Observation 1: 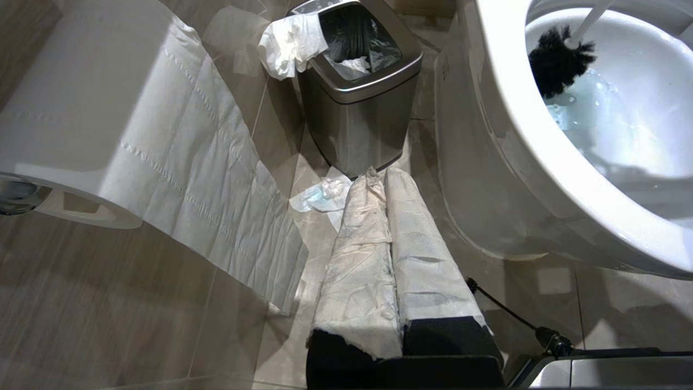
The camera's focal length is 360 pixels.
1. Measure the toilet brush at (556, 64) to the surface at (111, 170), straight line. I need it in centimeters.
65.6
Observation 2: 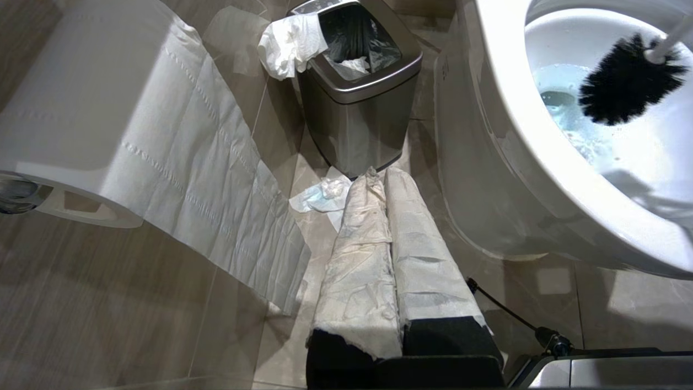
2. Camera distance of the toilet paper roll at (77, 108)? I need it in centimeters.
14.7
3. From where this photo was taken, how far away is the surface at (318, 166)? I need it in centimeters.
86.2
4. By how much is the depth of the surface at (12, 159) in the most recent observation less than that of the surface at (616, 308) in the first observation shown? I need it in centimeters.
55.5
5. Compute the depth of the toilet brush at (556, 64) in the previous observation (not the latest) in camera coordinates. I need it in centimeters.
58.1
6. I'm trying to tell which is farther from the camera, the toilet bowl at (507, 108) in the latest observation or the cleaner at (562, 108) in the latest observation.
cleaner
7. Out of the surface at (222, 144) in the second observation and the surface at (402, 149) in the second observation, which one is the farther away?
surface at (402, 149) in the second observation
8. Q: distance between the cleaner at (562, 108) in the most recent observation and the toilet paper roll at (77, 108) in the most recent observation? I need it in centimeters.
70.7
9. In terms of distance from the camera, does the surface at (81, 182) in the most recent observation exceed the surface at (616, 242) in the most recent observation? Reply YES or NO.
NO
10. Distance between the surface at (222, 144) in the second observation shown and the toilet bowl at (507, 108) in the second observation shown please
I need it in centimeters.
30.6
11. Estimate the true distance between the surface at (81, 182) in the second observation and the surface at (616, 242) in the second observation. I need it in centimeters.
42.4
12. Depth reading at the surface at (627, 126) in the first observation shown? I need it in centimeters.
54.2
